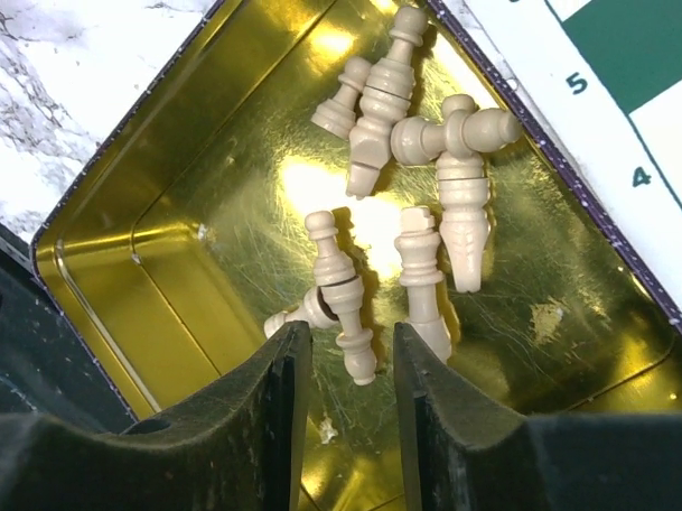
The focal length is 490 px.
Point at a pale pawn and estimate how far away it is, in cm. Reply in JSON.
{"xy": [383, 103], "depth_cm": 16.2}
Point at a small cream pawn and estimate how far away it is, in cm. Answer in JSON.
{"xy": [334, 117], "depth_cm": 17.1}
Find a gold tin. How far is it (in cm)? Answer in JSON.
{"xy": [175, 251], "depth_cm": 22.1}
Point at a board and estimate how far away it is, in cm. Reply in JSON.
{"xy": [680, 90], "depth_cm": 14.7}
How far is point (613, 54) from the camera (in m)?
0.151
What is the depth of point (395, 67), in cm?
15.9
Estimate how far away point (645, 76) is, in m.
0.149
